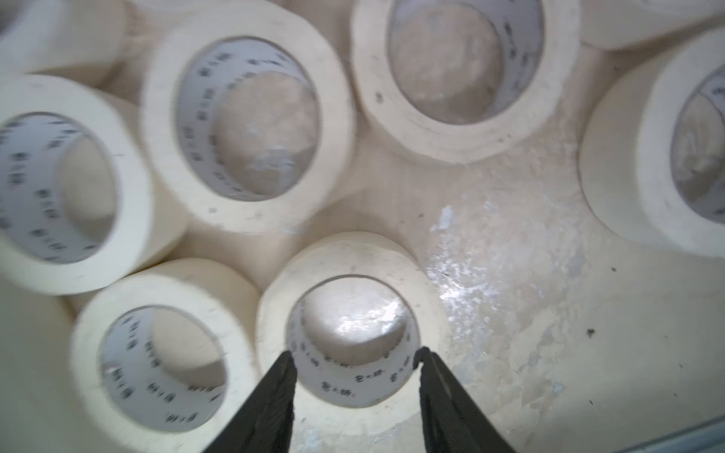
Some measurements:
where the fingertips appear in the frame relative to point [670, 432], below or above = above
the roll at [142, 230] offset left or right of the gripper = 0.13 metres to the left
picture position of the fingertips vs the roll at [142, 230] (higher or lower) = lower
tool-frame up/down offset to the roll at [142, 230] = 0.02 metres up
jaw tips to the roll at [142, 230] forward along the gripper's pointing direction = 0.07 metres
